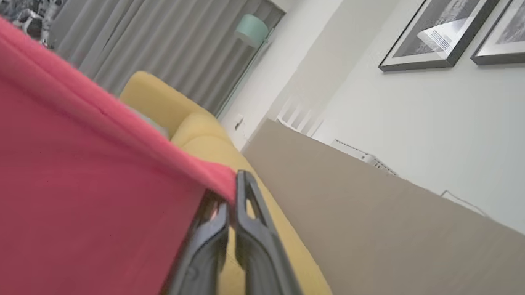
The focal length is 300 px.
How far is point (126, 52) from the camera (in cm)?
336.3
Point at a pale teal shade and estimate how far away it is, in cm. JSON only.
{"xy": [251, 28], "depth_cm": 293.2}
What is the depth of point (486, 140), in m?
0.759
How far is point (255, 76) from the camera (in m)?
2.762
